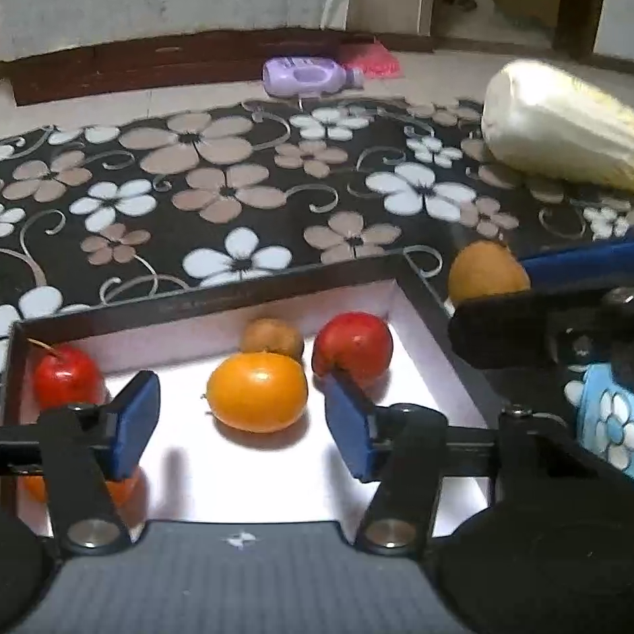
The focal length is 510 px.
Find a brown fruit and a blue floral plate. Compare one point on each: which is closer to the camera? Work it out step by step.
Brown fruit: pixel (272, 339), depth ≈ 20.6 cm
Blue floral plate: pixel (616, 430), depth ≈ 17.3 cm
Comparison: 17.3 < 20.6
Closer to the camera: blue floral plate
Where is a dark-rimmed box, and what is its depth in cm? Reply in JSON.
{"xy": [211, 293], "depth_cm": 20.8}
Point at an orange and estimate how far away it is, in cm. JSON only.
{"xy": [257, 393], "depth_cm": 18.0}
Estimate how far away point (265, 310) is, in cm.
21.8
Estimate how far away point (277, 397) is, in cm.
18.1
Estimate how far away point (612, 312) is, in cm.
8.2
